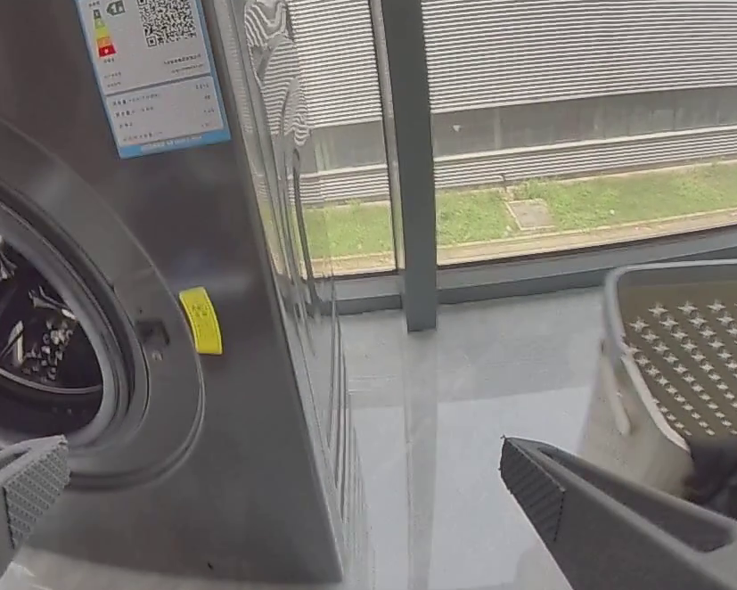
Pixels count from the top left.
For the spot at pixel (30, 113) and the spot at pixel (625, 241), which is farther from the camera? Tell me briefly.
Looks like the spot at pixel (625, 241).
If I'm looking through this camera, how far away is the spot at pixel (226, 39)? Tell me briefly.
It's 20.2 cm away.
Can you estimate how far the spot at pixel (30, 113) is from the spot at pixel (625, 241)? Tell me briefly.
Estimated: 122.7 cm.
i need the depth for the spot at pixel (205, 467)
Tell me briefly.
It's 40.8 cm away.
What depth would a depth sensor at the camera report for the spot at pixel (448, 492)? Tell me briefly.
70.4 cm, roughly.
